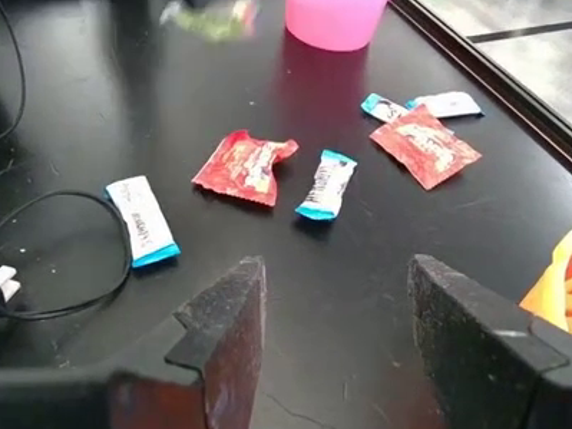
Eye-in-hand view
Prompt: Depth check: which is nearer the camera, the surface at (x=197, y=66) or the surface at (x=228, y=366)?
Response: The surface at (x=228, y=366).

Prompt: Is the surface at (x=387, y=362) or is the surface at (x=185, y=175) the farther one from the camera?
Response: The surface at (x=185, y=175).

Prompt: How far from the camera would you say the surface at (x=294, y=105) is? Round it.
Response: 0.49 meters.

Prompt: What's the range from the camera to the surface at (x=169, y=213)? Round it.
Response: 0.37 meters.

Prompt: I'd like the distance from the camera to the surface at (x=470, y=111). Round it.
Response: 0.52 meters.

